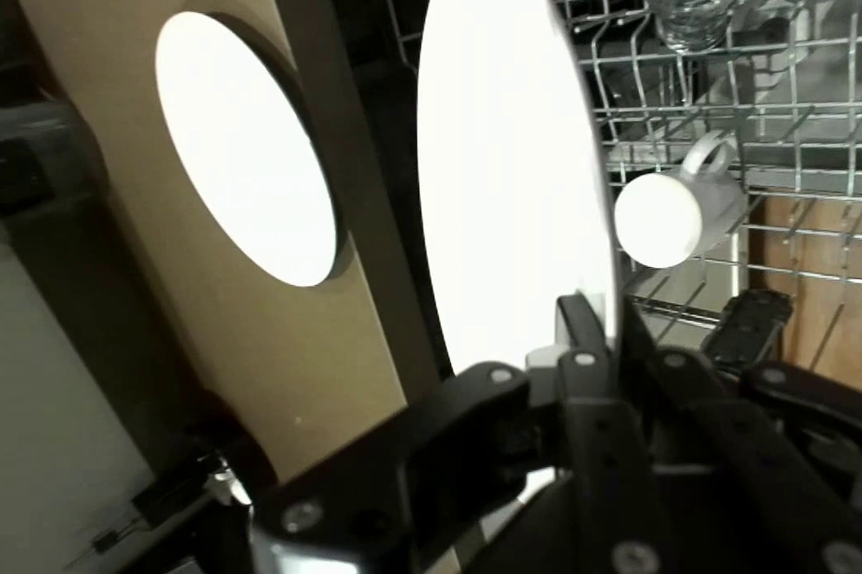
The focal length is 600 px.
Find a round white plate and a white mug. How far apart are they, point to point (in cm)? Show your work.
Round white plate: at (235, 127), depth ≈ 43.6 cm
White mug: at (678, 207), depth ≈ 51.4 cm
Offset across the image ≈ 35.0 cm
Depth offset = 51.4 − 43.6 = 7.8 cm
Distance = √(offset across the image² + depth offset²) = √(35.0² + 7.8²) = 35.9 cm
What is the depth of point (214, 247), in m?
0.609
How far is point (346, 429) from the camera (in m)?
0.609
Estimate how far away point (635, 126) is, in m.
0.625
